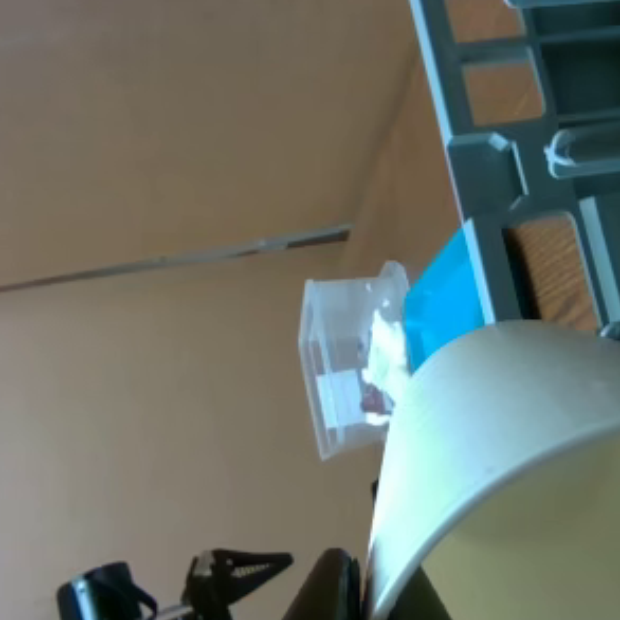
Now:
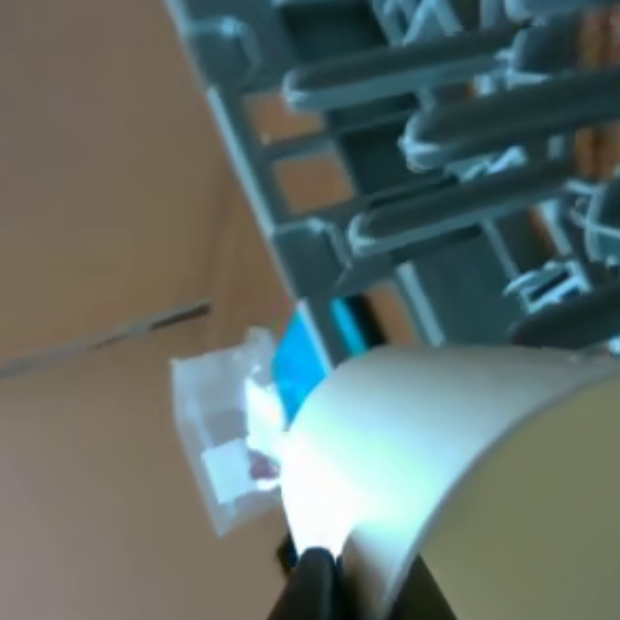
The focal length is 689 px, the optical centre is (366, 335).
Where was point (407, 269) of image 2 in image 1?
[590, 205]
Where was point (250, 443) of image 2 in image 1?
[366, 376]
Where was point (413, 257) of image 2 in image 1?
[597, 193]
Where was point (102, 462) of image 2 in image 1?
[224, 366]
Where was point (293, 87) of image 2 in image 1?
out of view
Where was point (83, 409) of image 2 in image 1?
[214, 313]
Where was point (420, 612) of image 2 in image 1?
on the gripper
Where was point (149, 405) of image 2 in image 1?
[275, 321]
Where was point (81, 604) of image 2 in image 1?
[184, 493]
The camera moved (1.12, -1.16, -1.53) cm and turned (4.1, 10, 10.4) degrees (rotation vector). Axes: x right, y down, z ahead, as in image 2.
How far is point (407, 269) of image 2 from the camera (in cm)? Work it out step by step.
Match in image 1: (590, 205)
Lens distortion: small
With the camera's turn undone = (590, 205) rotated by (-4.1, -10, -10.4) degrees = (441, 233)
Shift in y = 233 - 269 = -36 px
Pixels from centre = 233 - 335 = -102 px
Depth = (focal length * move down - pixels from centre * move ahead) / shift = (689 * (-1.16) - (-102) * (-1.53)) / (-36) = (-799.24 - 156.06) / (-36) = -955.3 / (-36) = 26.5 cm
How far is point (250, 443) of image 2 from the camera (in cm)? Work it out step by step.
Match in image 1: (366, 376)
Lens distortion: small
With the camera's turn undone = (366, 376) rotated by (-4.1, -10, -10.4) degrees = (257, 437)
Shift in x = 257 - 250 = 7 px, too small to triangulate
Depth by eye ~ 80.0 cm
